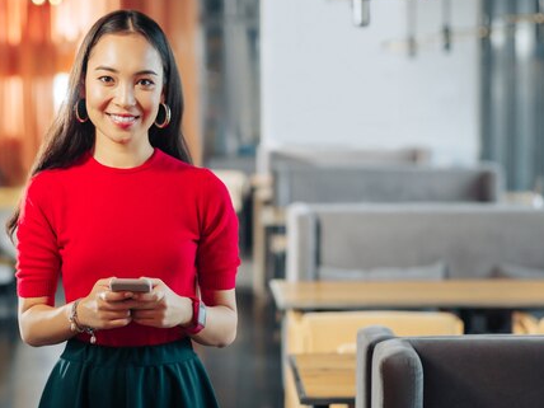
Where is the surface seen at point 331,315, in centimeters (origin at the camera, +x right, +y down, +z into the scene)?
(22, 42, 448)

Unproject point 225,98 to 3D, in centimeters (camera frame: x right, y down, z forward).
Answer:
(-53, -120, 1340)

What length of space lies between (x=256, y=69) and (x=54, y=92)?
229 centimetres

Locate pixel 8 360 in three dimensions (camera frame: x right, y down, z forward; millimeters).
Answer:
(-1626, 964, 7252)

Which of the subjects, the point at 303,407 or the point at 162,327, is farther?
the point at 303,407

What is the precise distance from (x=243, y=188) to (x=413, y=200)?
3.86 m

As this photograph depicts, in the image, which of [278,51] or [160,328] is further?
[278,51]

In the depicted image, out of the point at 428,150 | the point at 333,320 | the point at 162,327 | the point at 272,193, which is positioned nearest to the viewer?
the point at 162,327

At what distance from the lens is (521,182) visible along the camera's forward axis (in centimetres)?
1094

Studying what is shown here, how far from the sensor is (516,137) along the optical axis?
36.2 ft

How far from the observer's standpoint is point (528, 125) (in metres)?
10.5

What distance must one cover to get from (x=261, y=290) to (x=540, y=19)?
3.85m

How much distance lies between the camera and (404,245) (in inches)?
260

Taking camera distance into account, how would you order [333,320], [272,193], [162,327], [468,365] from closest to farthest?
1. [162,327]
2. [468,365]
3. [333,320]
4. [272,193]

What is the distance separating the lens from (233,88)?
1338cm

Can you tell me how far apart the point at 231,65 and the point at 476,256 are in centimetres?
713

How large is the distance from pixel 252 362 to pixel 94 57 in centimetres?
503

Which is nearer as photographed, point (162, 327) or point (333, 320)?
point (162, 327)

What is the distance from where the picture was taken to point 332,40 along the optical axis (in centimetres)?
1279

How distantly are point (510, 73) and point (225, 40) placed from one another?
3.62 metres

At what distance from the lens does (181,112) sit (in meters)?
2.40

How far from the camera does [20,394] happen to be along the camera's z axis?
638cm

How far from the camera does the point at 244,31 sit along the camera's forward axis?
13156 mm
